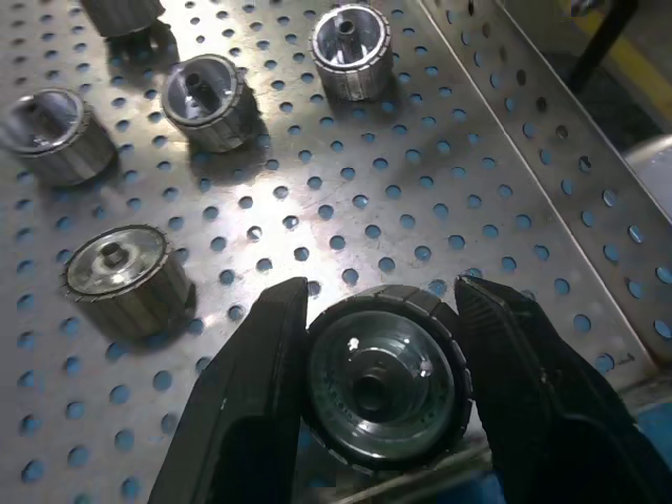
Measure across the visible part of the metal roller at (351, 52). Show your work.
Physical span ≈ 3.5 cm
Edges: (311, 56), (391, 49)
Apparent span = √((391 − 311)² + (56 − 49)²) = 80 px
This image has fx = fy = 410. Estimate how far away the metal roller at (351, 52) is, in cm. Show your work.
Depth = focal length × physical span ÷ apparent span = 410 × 3.5 ÷ 80 = 17.9 cm
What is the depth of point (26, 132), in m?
0.158
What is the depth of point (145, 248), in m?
0.137
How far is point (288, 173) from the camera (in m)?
0.176
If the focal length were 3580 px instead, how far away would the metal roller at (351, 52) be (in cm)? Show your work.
Depth = focal length × physical span ÷ apparent span = 3580 × 3.5 ÷ 80 = 156.6 cm
